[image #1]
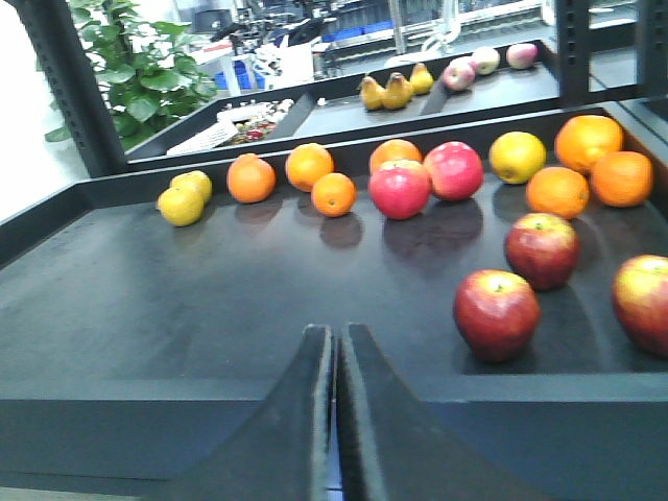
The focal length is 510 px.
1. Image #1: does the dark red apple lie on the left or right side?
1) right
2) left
1
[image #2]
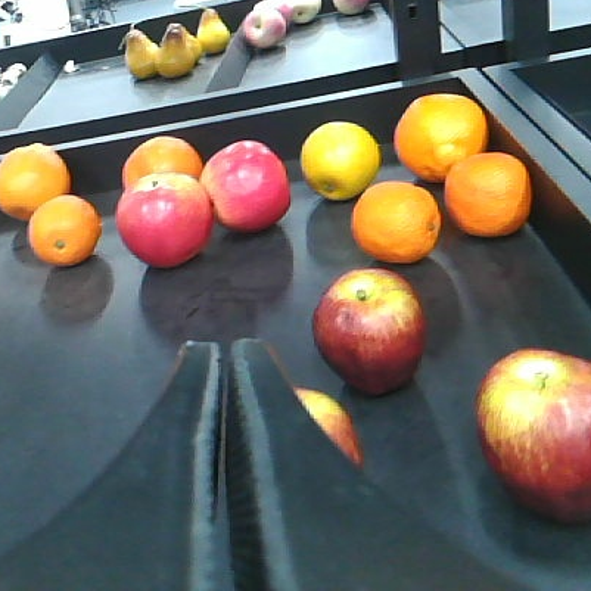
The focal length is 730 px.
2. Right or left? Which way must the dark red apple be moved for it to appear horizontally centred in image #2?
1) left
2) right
1
